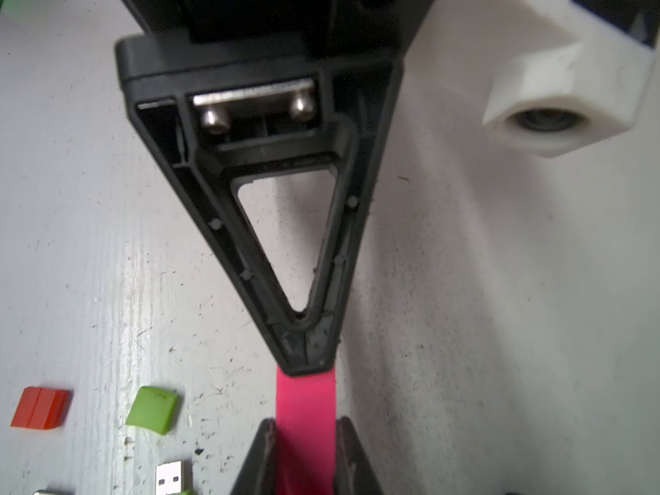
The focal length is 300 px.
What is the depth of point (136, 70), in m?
0.066
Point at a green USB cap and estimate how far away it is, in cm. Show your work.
Location: (150, 414)
Endpoints: (132, 403), (172, 415)
Size in the image = √((172 − 132)² + (415 − 403)²) = 42 px
Actual size ≈ 1.9 cm
Distance from the camera = focal length × actual size / size in the image = 300 × 1.9 / 42 = 13.6 cm
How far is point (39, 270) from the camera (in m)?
0.171
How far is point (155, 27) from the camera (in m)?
0.069
